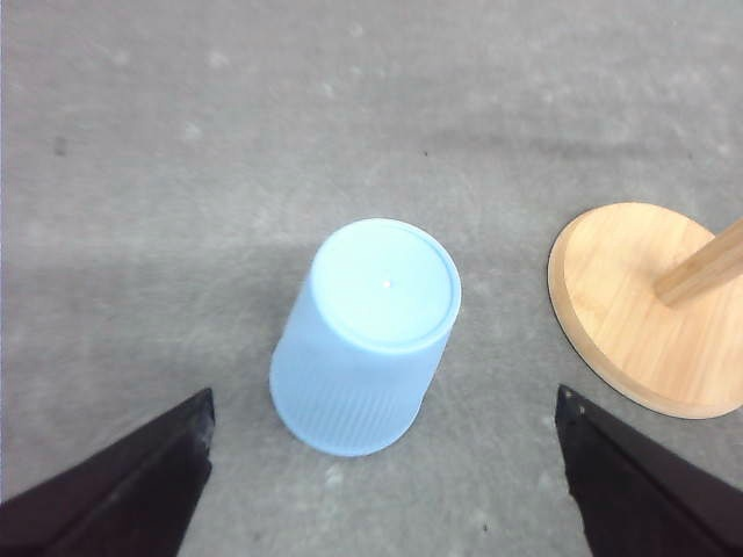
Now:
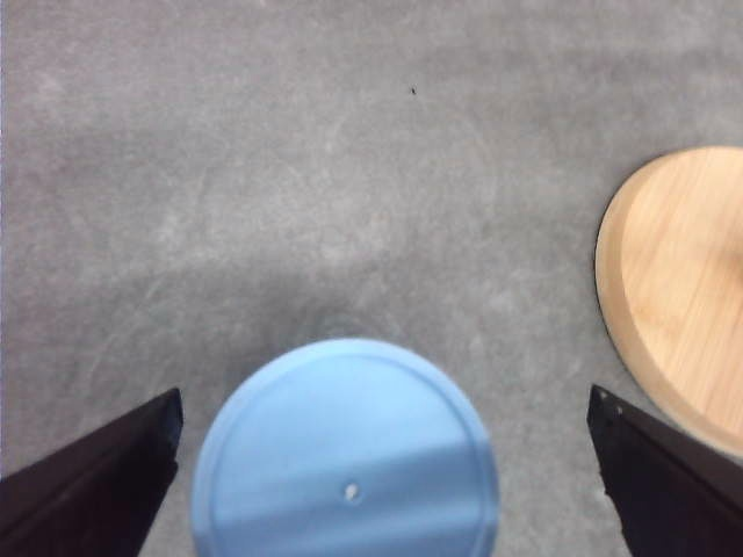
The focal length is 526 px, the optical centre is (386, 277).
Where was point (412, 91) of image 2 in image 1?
[425, 153]
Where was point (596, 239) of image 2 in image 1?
[549, 255]
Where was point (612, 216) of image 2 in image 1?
[560, 240]
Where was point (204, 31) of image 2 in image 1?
[292, 108]
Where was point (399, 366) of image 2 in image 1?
[413, 232]
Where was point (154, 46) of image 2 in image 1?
[260, 114]
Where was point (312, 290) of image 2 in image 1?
hidden
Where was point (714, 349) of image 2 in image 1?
[630, 328]
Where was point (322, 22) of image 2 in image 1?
[368, 109]
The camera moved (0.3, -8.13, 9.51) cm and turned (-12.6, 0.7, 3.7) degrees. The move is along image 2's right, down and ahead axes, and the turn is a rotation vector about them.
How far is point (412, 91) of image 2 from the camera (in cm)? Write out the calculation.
In image 1: (425, 153)
Lens distortion: small
Corrected for the turn = (425, 153) rotated by (12.6, -0.7, -3.7) degrees = (409, 20)
Parallax in y = 20 - 91 = -71 px
Pixels from centre = 20 - 277 = -257 px
Depth = (focal length · move down - pixels from centre · move ahead) / parallax = (526 · (-8.13) - (-257) · 9.51) / (-71) = (-4276.38 - (-2444.07)) / (-71) = -1832.31 / (-71) = 25.8 cm
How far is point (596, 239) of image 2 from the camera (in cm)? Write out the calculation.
In image 1: (549, 255)
Lens distortion: small
Corrected for the turn = (549, 255) rotated by (12.6, -0.7, -3.7) degrees = (542, 126)
Parallax in y = 126 - 239 = -113 px
Pixels from centre = 126 - 277 = -151 px
Depth = (focal length · move down - pixels from centre · move ahead) / parallax = (526 · (-8.13) - (-151) · 9.51) / (-113) = (-4276.38 - (-1436.01)) / (-113) = -2840.37 / (-113) = 25.1 cm
